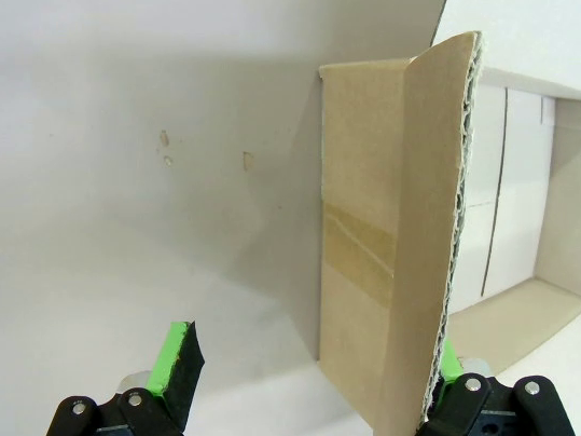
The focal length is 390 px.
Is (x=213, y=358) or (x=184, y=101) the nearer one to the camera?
(x=184, y=101)

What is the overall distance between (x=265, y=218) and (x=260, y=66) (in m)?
0.107

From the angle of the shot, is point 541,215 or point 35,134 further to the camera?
point 541,215

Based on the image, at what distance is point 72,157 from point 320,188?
0.176 m

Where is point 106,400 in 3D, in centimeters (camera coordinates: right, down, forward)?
(-14.4, 14.3, 25.8)

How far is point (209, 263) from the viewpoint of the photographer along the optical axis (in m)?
0.269

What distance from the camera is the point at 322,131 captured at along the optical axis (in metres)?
0.277

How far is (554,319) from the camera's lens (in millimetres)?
362

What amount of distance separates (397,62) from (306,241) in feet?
0.511

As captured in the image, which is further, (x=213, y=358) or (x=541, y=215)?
(x=541, y=215)

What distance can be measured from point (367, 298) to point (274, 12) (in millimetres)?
201

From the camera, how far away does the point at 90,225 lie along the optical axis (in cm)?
22.6

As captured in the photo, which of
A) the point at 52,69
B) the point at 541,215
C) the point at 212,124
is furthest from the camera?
the point at 541,215

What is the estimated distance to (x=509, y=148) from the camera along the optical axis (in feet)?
1.225

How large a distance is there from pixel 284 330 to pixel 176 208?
0.449ft

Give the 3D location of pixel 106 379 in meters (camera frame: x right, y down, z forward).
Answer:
(-0.139, 0.122, 0.255)

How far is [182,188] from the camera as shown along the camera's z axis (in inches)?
9.72

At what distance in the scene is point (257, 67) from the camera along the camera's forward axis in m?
0.247

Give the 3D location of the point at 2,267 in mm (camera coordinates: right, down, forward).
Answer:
(-188, 32, 205)

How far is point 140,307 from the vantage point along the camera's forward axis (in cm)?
25.5

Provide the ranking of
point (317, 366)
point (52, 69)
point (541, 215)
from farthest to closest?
point (541, 215) → point (317, 366) → point (52, 69)

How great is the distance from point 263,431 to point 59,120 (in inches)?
12.43

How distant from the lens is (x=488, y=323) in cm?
37.9
